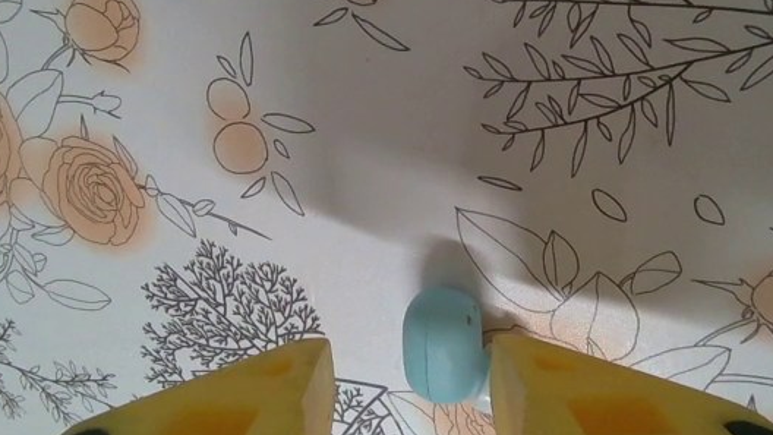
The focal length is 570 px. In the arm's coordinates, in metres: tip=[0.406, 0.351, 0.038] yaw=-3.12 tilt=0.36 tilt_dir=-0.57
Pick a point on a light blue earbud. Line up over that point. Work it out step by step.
Light blue earbud: pixel (445, 356)
Where the gripper would land: (428, 329)
Error right in the image ≈ 0.003 m
Error up in the image ≈ -0.005 m
Image right, in the arm's axes = (cos(yaw), sin(yaw)) = (cos(-3.12), sin(-3.12)) = (-1.000, -0.022)
Image up, in the arm's axes = (-sin(yaw), cos(yaw)) = (0.022, -1.000)
Move = error right · image right + error up · image up = 0.003 · (-1.000, -0.022) + (-0.005) · (0.022, -1.000) = (-0.003, 0.005) m
Target = tip + move = (0.406, 0.351) + (-0.003, 0.005) = (0.403, 0.356) m
Length of the move = √((-0.003)² + 0.005²) = 0.006 m
Lined up already (within 0.02 m)? 0.006 < 0.02, so yes
